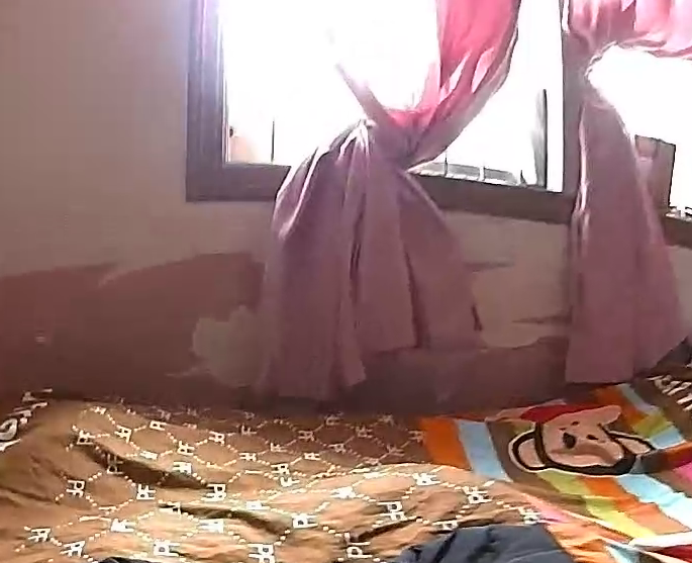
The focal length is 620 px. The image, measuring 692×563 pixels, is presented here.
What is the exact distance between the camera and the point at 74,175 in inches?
49.98

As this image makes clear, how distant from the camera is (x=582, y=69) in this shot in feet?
4.859

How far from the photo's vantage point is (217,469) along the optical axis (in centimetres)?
91.2

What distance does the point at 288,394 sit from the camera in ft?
4.258

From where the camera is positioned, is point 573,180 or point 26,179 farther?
point 573,180

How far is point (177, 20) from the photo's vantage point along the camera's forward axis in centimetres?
130.1

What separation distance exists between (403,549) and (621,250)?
42.96 inches

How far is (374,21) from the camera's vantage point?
1.324 meters

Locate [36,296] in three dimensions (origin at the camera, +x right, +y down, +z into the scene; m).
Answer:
(-0.669, 0.002, 1.258)

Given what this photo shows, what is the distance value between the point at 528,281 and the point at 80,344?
1.045m

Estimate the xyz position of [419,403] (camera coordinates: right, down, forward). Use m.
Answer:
(0.171, 0.277, 1.414)

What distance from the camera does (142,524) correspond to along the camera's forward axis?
25.78 inches

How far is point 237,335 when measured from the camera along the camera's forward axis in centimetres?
134.8

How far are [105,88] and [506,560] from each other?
122.6 cm

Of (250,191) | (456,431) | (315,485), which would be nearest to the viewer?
(315,485)

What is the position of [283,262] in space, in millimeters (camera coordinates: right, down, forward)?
(-128, -41, 1300)

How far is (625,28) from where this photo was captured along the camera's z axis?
1401mm

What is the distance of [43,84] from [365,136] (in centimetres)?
72.0

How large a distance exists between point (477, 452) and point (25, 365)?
3.219 ft

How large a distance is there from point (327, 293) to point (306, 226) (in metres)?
0.149

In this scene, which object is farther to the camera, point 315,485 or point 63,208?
point 63,208

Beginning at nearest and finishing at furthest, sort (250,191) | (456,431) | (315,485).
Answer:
(315,485), (456,431), (250,191)
